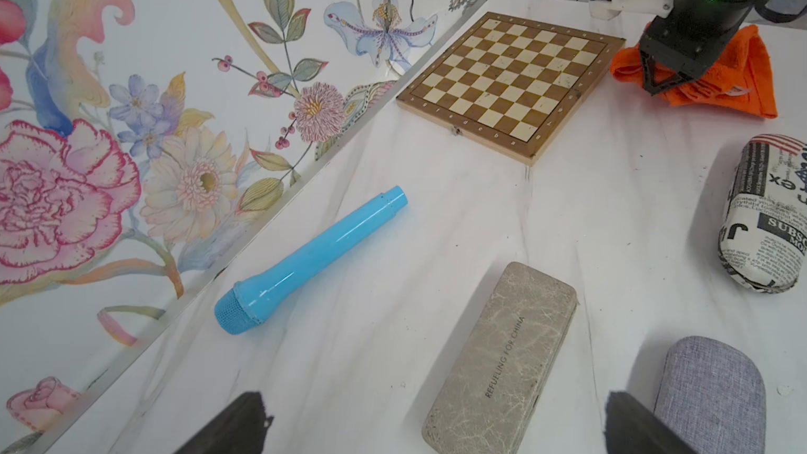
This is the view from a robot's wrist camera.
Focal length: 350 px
Prompt: gap between jaw tips and the beige case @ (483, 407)?
Response: 7.8 in

